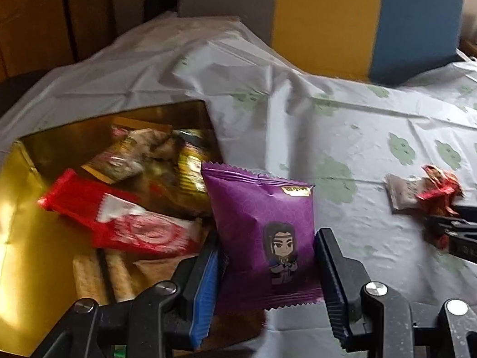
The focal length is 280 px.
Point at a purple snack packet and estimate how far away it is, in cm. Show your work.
Position in the image: (264, 215)
Endpoints: (220, 237), (314, 228)
Apparent size = sqrt((314 - 220)^2 + (237 - 228)^2) = 94 px
Real size ≈ 3.7 cm
Distance = focal length * real size / apparent size = 280 * 3.7 / 94 = 11.0 cm
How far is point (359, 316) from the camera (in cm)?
7.0
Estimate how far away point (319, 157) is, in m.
0.338
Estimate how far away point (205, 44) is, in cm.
52.8
